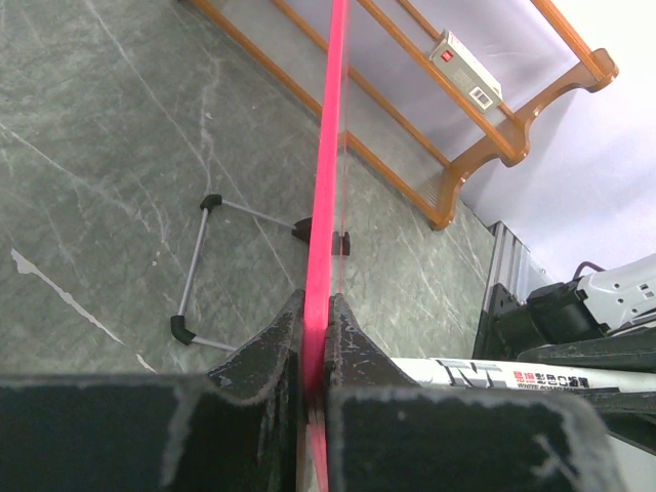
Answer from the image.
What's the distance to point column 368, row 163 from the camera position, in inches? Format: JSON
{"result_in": 25.9}

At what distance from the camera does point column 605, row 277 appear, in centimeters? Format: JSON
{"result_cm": 52.1}

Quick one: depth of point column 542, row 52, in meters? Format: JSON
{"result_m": 0.657}

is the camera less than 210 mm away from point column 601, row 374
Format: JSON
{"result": true}

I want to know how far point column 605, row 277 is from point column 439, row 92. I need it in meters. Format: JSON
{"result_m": 0.380}

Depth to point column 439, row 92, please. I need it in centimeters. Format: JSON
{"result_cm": 71.7}

